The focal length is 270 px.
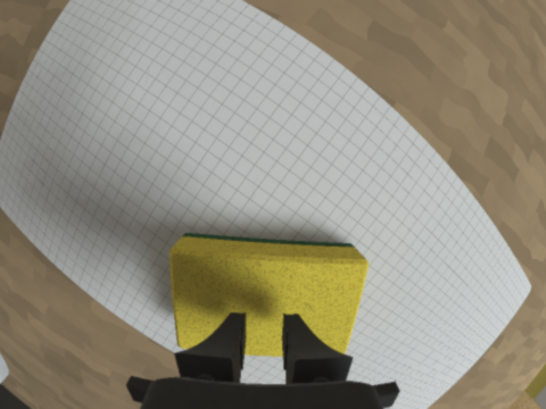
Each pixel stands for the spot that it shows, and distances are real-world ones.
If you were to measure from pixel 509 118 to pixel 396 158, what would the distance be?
11.7 cm

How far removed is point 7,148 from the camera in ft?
0.412

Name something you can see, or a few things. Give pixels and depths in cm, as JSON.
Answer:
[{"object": "sponge", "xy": [265, 288], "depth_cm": 12.4}]

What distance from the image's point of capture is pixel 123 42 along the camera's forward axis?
0.120 m

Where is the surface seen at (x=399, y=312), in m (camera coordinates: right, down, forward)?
(0.089, 0.076, 0.163)

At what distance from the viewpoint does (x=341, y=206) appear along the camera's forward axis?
0.145 metres

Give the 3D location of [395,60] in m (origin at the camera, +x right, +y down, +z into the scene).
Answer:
(0.073, -0.086, 0.132)

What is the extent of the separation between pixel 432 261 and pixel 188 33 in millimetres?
207

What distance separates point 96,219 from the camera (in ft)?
0.460

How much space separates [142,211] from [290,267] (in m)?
0.089

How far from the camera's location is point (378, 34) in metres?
0.128

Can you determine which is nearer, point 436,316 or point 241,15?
point 241,15

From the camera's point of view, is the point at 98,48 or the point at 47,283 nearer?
the point at 98,48

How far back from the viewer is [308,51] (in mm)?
127

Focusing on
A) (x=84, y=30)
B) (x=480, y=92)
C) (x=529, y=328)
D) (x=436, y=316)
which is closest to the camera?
(x=84, y=30)

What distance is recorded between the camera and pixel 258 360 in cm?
16.5

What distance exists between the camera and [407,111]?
5.46 inches

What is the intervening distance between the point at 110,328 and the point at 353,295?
172 mm
